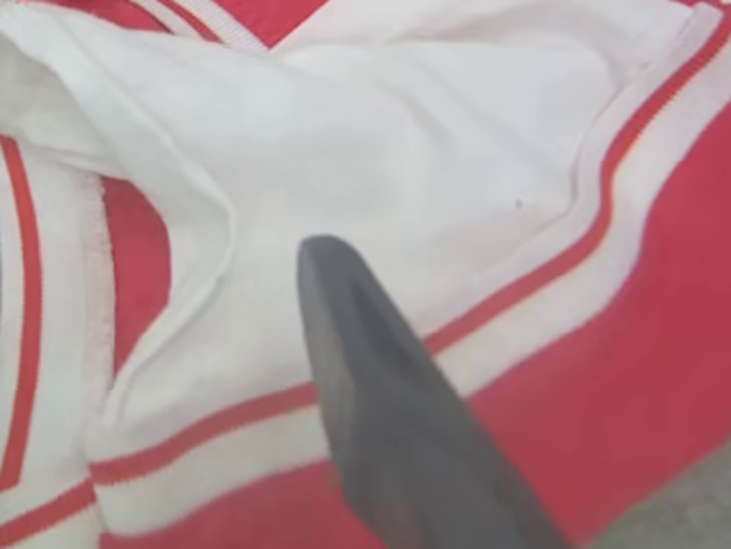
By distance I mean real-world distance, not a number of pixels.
Query: Quick check: how far is the spot at (193, 354) from the spot at (286, 172)?
Result: 3.7 centimeters
Query: How far into the scene is the spot at (179, 90), counting from the camera?
Result: 15.7 centimeters
Query: Would the spot at (8, 526) be farther from the viewpoint than the spot at (442, 8)?
Result: no
